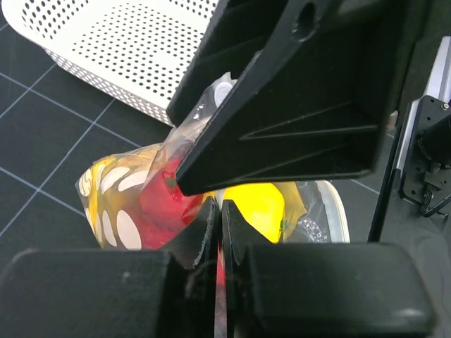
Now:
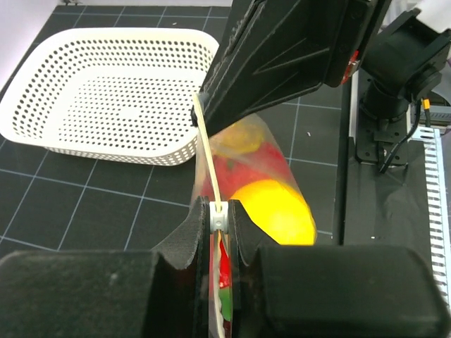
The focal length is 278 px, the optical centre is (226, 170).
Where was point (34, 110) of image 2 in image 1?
[54, 9]
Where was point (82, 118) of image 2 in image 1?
[109, 42]
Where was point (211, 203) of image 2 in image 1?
moved
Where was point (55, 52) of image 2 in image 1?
out of view
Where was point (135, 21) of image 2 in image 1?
out of view
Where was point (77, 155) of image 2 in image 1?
[94, 82]
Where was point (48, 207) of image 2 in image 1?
[38, 131]
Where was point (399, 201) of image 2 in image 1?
[433, 249]
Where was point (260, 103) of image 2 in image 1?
moved
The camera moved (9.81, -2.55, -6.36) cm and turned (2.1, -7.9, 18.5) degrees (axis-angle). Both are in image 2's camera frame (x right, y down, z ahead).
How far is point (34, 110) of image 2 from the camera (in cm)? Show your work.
Same point in image 1: (54, 9)
Lens distortion: small
Without the rotation = (54, 9) rotated by (-2.1, 7.9, -18.5) degrees = (69, 85)
Disparity in x = 69 − 34 = 35 px
Pixels from centre = 69 − 226 = -157 px
Depth = (focal length × move right − pixels from centre × move ahead) ÷ disparity = (278 × 9.81 − (-157) × (-6.36)) ÷ 35 = (2727.18 − 998.52) ÷ 35 = 1728.66 ÷ 35 = 49.4 cm
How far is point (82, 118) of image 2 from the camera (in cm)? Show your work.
Same point in image 1: (109, 42)
Lens distortion: small
Without the rotation = (109, 42) rotated by (-2.1, 7.9, -18.5) degrees = (122, 95)
Disparity in x = 122 − 82 = 40 px
Pixels from centre = 122 − 226 = -104 px
Depth = (focal length × move right − pixels from centre × move ahead) ÷ disparity = (278 × 9.81 − (-104) × (-6.36)) ÷ 40 = (2727.18 − 661.44) ÷ 40 = 2065.74 ÷ 40 = 51.6 cm
